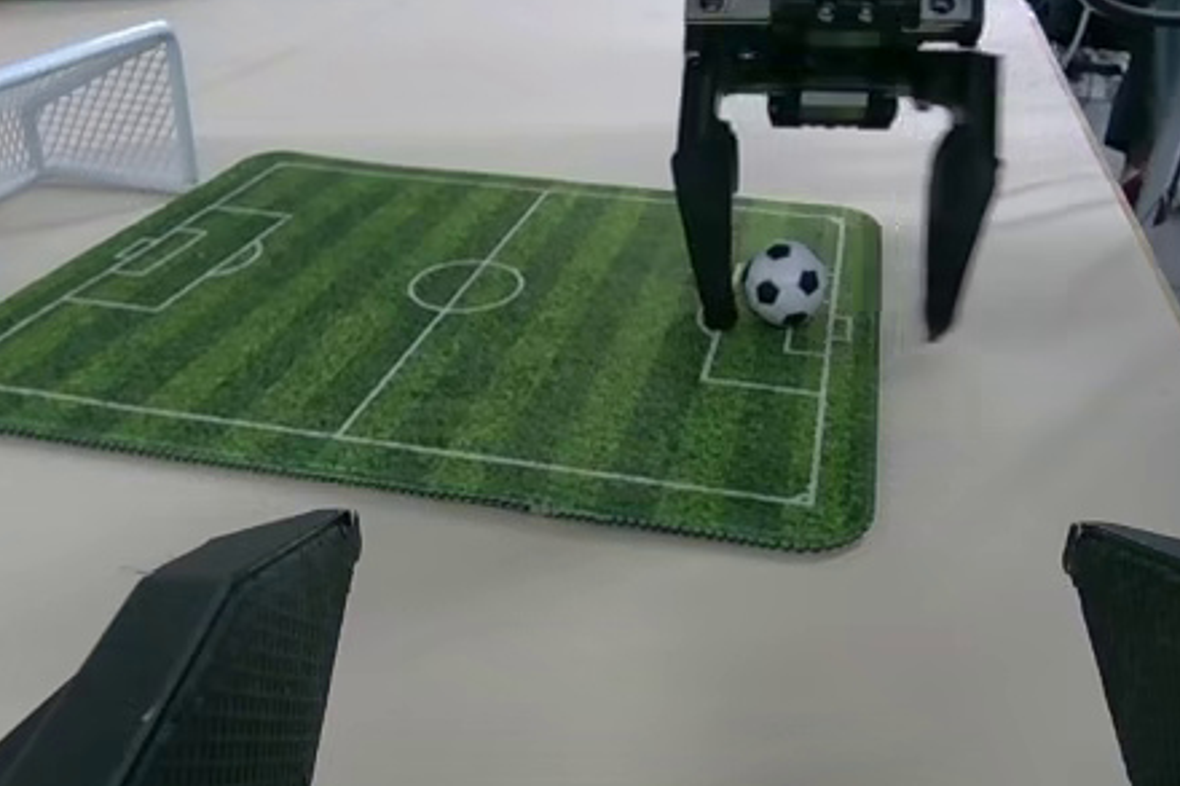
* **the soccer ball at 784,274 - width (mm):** 23
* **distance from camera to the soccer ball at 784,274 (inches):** 11.4
